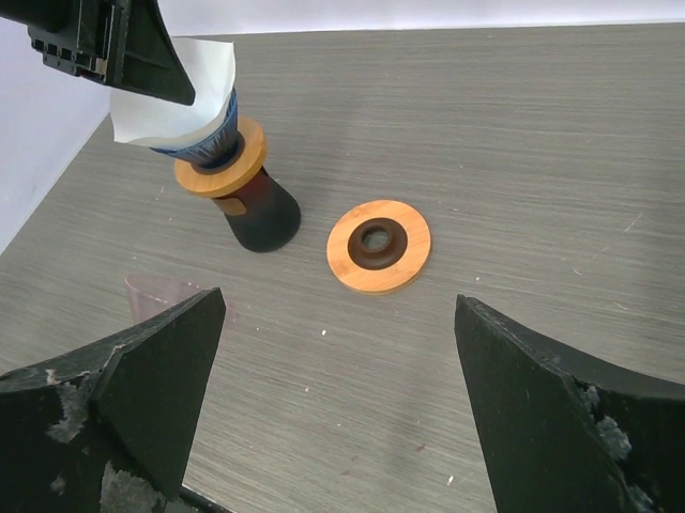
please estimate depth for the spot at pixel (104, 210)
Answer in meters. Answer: 0.65m
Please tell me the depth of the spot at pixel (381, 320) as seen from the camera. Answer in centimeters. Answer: 44cm
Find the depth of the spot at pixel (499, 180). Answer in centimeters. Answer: 49cm
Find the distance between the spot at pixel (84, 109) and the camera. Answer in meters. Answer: 0.82m
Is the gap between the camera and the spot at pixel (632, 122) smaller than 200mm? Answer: no
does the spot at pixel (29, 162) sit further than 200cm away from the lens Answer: no
